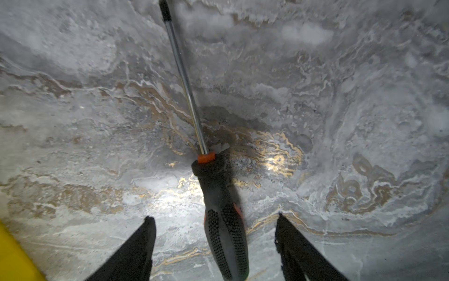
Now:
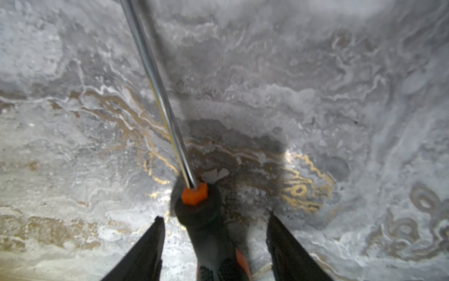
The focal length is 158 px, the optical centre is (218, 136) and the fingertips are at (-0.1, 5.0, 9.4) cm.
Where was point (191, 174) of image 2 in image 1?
[204, 143]
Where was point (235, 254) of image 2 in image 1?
[233, 205]
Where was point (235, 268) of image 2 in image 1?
[233, 211]
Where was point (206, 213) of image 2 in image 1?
[214, 167]
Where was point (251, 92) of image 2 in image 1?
[246, 88]
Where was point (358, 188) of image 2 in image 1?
[318, 158]
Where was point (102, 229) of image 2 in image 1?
[126, 194]
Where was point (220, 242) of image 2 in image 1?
[223, 190]
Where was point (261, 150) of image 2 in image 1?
[253, 129]
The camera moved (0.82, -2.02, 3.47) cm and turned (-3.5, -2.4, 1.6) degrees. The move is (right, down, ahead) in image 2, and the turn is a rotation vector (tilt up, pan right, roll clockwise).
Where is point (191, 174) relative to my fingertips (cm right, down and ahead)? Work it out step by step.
Match in image 1: (204, 143)
Lens distortion: small
Without the rotation = (204, 143) rotated by (3.5, 2.4, -1.6) degrees = (211, 134)
Parallax in y = 134 − 174 = -40 px
Pixels from centre = 134 − 136 = -2 px
Depth = (focal length × move down − pixels from centre × move ahead) ÷ parallax = (158 × (-2.02) − (-2) × 3.47) ÷ (-40) = (-319.16 − (-6.94)) ÷ (-40) = -312.22 ÷ (-40) = 7.8 cm
Right of the camera = (x − centre x) × depth ÷ focal length = (191 − 218) × 7.8 ÷ 158 = -1.3 cm
Down from the camera = (y − centre y) × depth ÷ focal length = (174 − 136) × 7.8 ÷ 158 = 1.9 cm
From the fingertips = (right, down, depth) − fingertips = (-1.3, 1.9, 7.8) − (-0.1, 5.0, 9.4) = (-1.2, -3.1, -1.6) cm
Would closing now pinch that exact spot? no
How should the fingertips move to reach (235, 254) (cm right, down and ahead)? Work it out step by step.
Match in image 1: (233, 205)
Lens distortion: small
Without the rotation = (233, 205) rotated by (3.5, 2.4, -1.6) degrees = (241, 194)
Parallax in y = 194 − 254 = -60 px
Pixels from centre = 194 − 136 = 58 px
Depth = (focal length × move down − pixels from centre × move ahead) ÷ parallax = (158 × (-2.02) − 58 × 3.47) ÷ (-60) = (-319.16 − 201.26) ÷ (-60) = -520.42 ÷ (-60) = 8.7 cm
Right of the camera ≈ 1.0 cm
Down from the camera ≈ 6.1 cm
From the fingertips = (right, down, depth) − fingertips = (1.0, 6.1, 8.7) − (-0.1, 5.0, 9.4) = (1.1, 1.1, -0.7) cm
Would closing now pinch that exact spot? yes
